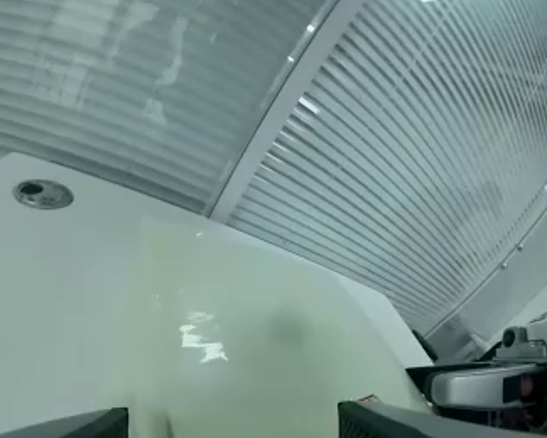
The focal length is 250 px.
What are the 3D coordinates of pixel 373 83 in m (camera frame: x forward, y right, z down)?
(0.433, 0.174, -0.237)

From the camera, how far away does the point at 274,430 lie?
0.141 meters

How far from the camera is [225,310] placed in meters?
0.234

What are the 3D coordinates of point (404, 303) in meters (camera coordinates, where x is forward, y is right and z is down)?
(0.791, 0.447, 0.262)

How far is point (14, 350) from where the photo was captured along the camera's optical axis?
0.089m

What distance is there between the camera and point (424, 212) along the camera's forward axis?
0.613m

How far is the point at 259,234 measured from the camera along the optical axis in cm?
51.1

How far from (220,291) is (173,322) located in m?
0.076

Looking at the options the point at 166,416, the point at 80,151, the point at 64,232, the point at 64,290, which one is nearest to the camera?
the point at 166,416

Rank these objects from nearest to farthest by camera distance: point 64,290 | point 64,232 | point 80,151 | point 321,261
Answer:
point 64,290
point 64,232
point 80,151
point 321,261

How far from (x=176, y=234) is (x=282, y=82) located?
27.0 cm

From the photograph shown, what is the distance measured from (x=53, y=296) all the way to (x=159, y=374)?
0.099 m

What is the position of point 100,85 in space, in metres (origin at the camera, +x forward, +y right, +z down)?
(0.301, -0.226, -0.198)

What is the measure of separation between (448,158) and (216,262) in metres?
0.569

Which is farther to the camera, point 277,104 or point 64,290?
point 277,104

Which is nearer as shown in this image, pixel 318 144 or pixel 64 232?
pixel 64 232

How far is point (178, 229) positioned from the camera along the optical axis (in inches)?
12.69

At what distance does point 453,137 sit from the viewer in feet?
1.740

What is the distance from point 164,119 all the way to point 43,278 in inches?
11.14

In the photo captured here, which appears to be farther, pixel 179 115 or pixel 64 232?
pixel 179 115

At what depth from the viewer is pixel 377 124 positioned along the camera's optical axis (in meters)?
0.472

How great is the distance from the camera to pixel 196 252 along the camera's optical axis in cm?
29.7
